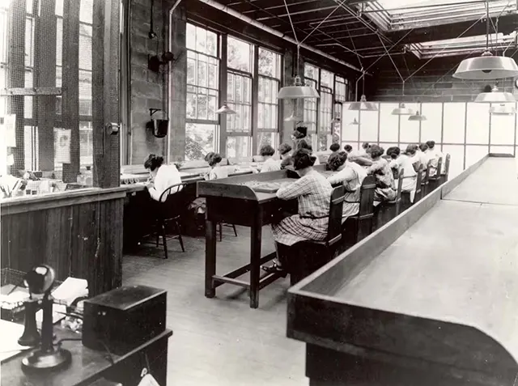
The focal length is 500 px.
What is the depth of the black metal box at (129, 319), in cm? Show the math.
Edges: (82, 319), (166, 319)
Real span ≈ 24.4 cm
Apparent span = 166 - 82 = 84 px
Depth = focal length · real span / apparent span = 500 · 24.4 / 84 = 145.2 cm
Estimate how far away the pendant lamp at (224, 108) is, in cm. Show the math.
Edges: (216, 112), (235, 111)
Real span ≈ 27.1 cm
Apparent span = √((235 - 216)² + (112 - 111)²) = 19 px
Depth = focal length · real span / apparent span = 500 · 27.1 / 19 = 713.2 cm
